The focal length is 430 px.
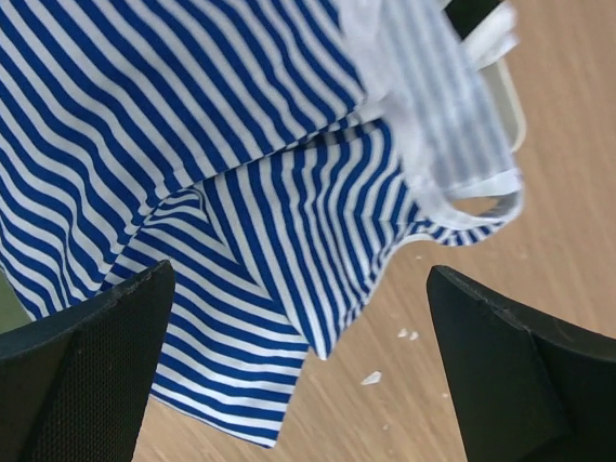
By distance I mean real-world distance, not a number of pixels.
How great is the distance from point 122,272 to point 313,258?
91 millimetres

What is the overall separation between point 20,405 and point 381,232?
179 millimetres

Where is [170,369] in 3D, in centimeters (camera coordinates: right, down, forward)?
(-6.8, 6.8, 21.0)

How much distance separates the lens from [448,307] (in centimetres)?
13.1

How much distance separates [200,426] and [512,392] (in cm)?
25.1

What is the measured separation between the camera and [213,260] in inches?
8.07

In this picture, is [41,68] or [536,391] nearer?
[536,391]

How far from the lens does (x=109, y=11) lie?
0.510 ft

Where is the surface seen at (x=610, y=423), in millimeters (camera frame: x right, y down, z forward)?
(45, 28, 62)

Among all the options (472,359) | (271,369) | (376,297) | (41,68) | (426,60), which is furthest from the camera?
(376,297)

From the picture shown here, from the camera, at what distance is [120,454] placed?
106 mm

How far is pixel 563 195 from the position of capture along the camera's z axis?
1.107 feet

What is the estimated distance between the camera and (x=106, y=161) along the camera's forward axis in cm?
16.8

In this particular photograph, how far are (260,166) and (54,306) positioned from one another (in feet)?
0.360

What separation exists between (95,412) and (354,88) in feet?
0.471

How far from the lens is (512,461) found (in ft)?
0.299

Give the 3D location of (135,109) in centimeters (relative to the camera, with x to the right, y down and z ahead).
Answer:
(-6.7, -4.7, 16.5)

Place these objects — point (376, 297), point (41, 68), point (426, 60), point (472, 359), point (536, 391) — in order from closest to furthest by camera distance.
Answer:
1. point (536, 391)
2. point (472, 359)
3. point (41, 68)
4. point (426, 60)
5. point (376, 297)

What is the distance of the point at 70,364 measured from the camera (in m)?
0.083

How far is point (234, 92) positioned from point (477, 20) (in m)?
0.131

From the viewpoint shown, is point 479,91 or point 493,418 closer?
point 493,418

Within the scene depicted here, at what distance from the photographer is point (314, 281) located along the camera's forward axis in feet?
0.705

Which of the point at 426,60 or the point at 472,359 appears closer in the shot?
the point at 472,359
